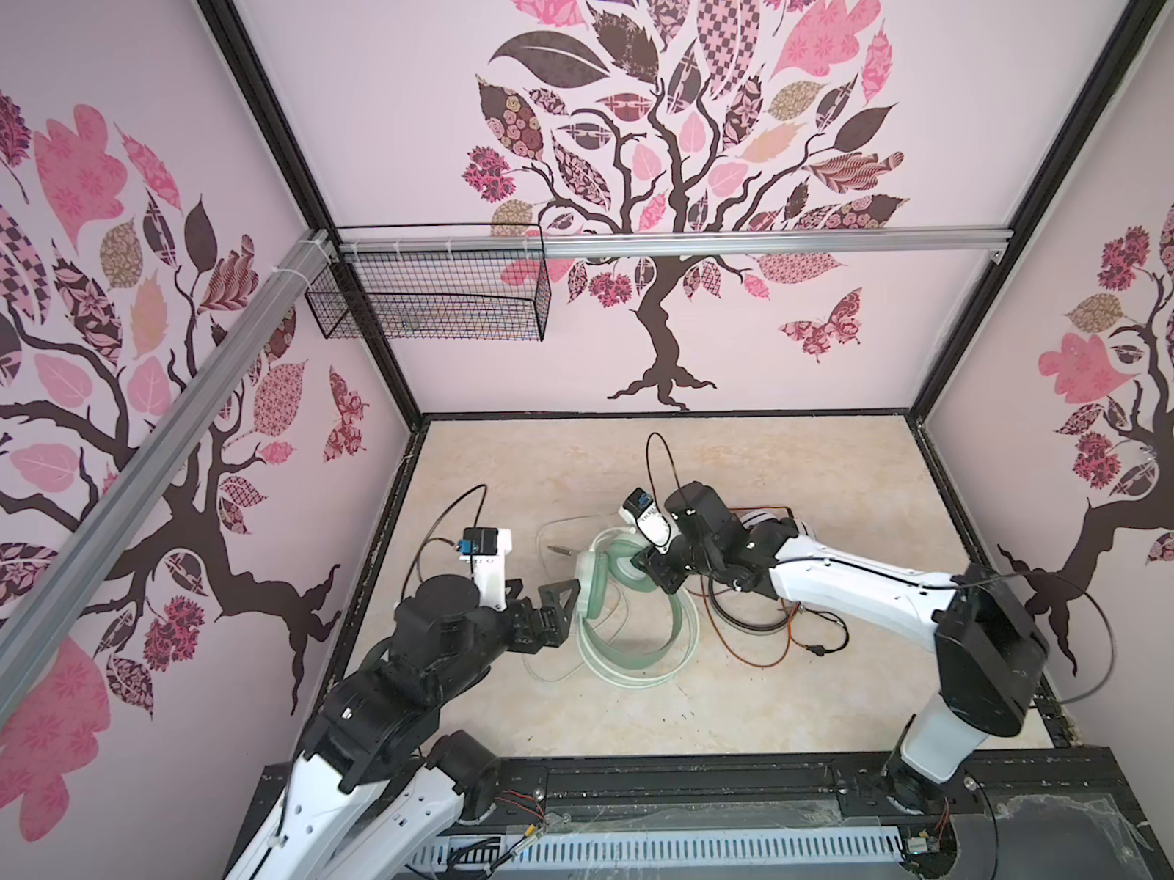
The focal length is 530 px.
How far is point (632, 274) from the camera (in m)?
1.017
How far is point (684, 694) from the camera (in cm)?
84.7
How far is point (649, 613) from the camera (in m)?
0.922
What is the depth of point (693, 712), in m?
0.828
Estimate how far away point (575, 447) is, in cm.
117.6
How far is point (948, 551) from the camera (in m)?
1.013
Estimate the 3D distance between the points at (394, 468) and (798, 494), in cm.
88.4
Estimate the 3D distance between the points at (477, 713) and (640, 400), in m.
0.721
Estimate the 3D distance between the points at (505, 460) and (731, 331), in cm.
55.8
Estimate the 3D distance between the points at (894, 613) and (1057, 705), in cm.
64.1
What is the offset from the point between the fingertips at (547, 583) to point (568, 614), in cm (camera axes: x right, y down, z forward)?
3.6, 2.3, -6.2
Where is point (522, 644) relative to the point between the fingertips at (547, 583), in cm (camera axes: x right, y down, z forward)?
-1.0, 4.7, -9.5
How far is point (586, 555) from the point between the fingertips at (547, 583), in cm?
11.8
